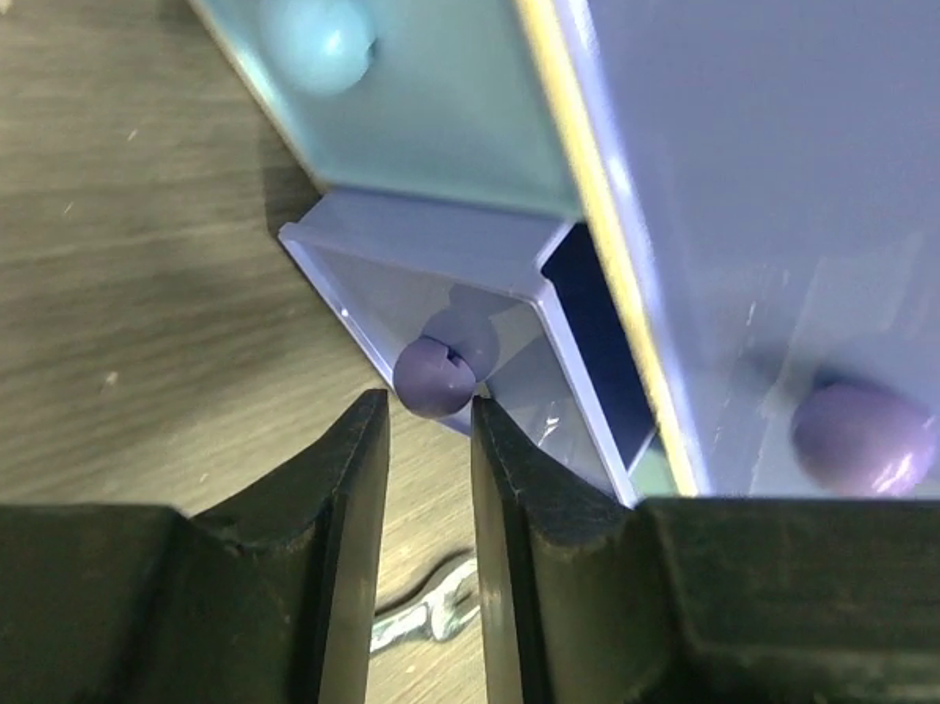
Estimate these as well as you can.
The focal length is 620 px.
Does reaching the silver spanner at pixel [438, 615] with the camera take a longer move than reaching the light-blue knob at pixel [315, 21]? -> yes
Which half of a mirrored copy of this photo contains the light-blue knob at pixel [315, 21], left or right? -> right
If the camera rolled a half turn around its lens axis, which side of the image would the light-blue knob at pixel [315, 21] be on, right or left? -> right
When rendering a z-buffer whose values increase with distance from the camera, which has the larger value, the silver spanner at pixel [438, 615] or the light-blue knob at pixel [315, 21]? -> the silver spanner
